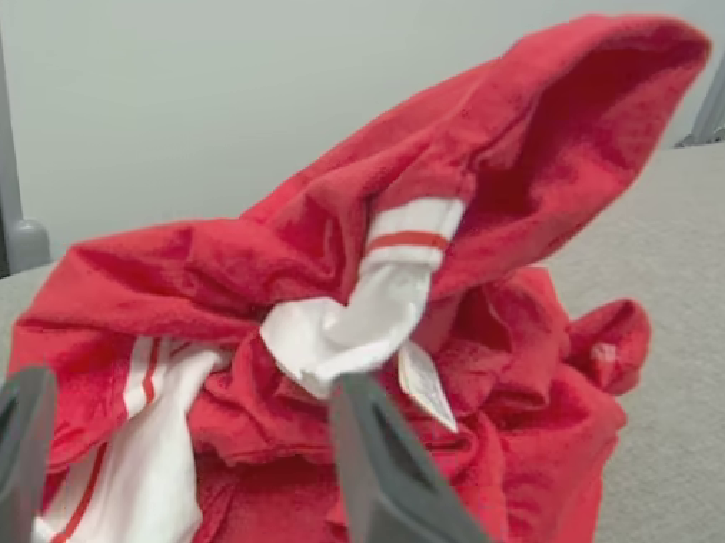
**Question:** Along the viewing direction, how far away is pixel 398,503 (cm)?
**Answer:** Pixel 398,503 sits 8.1 centimeters from the camera.

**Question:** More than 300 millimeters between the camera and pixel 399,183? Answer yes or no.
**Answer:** no

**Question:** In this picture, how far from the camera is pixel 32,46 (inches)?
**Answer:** Pixel 32,46 appears at a camera distance of 23.5 inches.

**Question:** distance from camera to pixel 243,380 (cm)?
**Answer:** The distance between the lens and pixel 243,380 is 21.2 centimeters.

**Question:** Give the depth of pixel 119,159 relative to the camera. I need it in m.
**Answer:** The distance from the camera to pixel 119,159 is 0.696 meters.

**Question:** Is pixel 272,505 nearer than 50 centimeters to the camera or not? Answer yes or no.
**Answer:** yes

